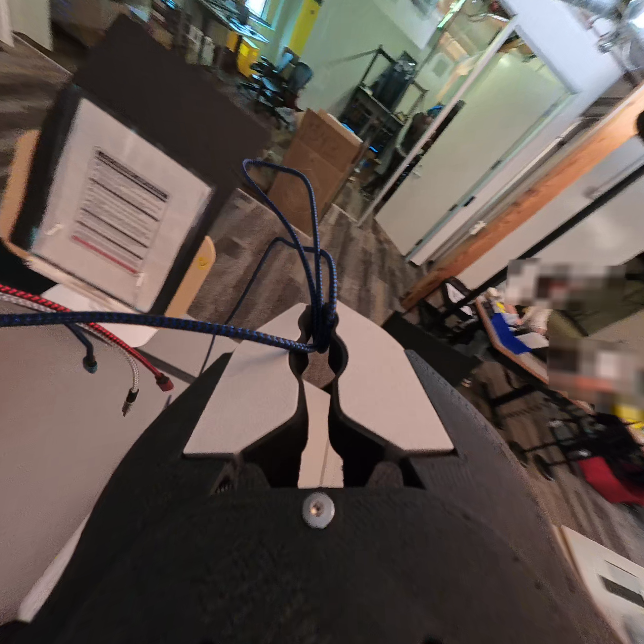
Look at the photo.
Input: Does pixel (544, 219) appear deeper in the image than the grey table at (62, 435)? Yes or no?
Output: yes
Input: Does pixel (265, 17) appear deeper in the image than the framed white printed sheet at (115, 212)? Yes or no?
Output: yes
Input: Does pixel (446, 386) appear deeper in the image than pixel (301, 133)? Yes or no?
Output: no
Input: Does pixel (253, 236) appear deeper in the image than pixel (490, 381)? Yes or no?
Output: no
Input: Tell me the distance from the camera to pixel (56, 35). Give it in metres.
Output: about 2.56 metres
Input: For the log: distance between the grey table at (62, 435) and pixel (544, 219) (metres)?
Output: about 5.45 metres
Input: How far is the framed white printed sheet at (115, 212) away from pixel (490, 381) (metres)?
Output: about 3.82 metres
